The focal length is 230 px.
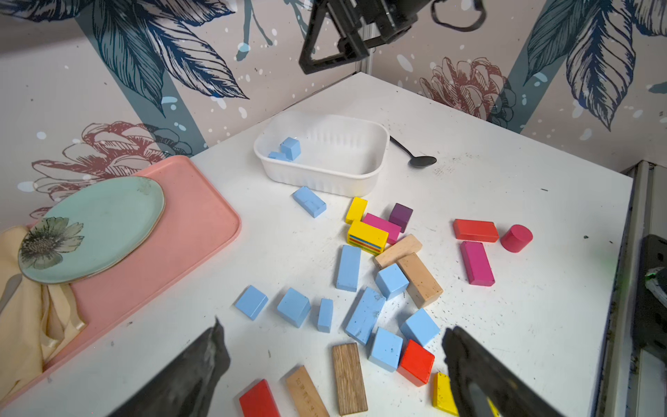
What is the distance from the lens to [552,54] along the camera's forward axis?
19.68 inches

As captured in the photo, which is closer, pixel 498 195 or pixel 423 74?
pixel 498 195

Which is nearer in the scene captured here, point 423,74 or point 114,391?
point 114,391

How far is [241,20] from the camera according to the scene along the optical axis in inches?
19.64

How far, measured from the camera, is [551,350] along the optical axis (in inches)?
11.12

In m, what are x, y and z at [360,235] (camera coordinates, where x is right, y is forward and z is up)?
(0.043, 0.353, -0.045)

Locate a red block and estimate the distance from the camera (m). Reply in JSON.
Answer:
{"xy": [416, 361], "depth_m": 0.252}

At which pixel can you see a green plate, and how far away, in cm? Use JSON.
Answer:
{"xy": [97, 227], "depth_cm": 38.8}

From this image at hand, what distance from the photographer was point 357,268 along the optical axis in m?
0.335

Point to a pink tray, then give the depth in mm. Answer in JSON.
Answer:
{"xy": [173, 245], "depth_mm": 375}

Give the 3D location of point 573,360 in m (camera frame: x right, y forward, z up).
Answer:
(0.286, 0.276, -0.174)

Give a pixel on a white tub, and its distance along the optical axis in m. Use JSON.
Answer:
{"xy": [321, 179], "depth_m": 0.419}

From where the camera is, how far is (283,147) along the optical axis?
1.614 ft

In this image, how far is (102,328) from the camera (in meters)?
0.301

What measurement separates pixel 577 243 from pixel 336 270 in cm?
38.7

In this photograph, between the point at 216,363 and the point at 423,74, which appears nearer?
the point at 216,363

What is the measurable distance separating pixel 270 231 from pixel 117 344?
227mm

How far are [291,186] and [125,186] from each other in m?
0.305

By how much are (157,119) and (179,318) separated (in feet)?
1.215

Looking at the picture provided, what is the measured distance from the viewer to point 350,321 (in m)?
0.290

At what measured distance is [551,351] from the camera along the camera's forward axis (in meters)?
0.282
